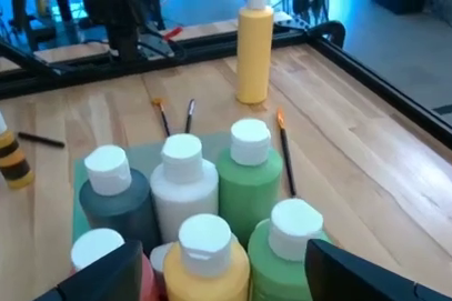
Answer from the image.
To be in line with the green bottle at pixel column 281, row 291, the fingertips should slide 3.6 cm right.
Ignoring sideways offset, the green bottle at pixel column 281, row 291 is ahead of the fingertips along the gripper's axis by 7.4 cm.
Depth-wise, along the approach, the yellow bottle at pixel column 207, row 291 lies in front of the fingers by 6.6 cm.
